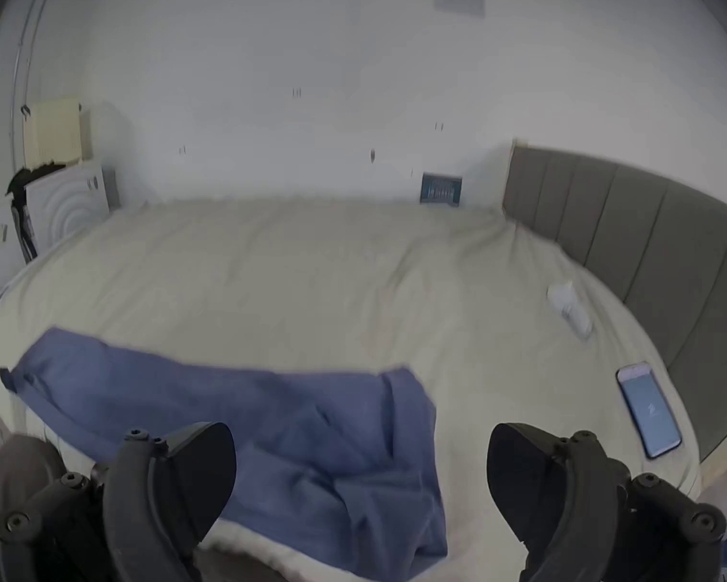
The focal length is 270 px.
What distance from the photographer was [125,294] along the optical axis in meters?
0.406

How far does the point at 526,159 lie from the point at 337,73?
820 millimetres

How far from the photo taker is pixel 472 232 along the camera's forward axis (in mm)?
705

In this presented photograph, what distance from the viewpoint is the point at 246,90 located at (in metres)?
0.950

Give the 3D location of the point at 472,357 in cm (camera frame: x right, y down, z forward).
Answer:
(14.3, 8.6, 33.3)

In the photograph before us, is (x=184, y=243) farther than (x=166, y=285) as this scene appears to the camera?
Yes

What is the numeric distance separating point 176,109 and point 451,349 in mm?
1607

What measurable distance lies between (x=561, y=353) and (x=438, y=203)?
911 mm

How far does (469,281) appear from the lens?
1.586 ft

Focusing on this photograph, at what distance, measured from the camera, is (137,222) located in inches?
32.23

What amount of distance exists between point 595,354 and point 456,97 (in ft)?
3.542

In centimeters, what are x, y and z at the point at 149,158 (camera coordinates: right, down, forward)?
(-120.0, -76.5, 111.5)

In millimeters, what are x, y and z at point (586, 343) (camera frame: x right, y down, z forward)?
(364, 81, 343)

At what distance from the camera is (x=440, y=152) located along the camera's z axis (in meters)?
1.049

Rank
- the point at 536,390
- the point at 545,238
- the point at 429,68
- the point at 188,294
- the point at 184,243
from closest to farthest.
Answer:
the point at 536,390 < the point at 188,294 < the point at 184,243 < the point at 545,238 < the point at 429,68

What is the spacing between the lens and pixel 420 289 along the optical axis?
0.458 metres

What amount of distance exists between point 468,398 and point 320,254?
405 millimetres

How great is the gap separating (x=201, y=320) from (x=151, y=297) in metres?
0.155

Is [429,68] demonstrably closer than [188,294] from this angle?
No

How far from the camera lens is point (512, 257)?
0.574 m

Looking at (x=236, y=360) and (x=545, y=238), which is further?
(x=545, y=238)

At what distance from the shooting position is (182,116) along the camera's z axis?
1004 mm

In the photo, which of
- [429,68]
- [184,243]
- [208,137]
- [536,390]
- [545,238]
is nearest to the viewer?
[536,390]
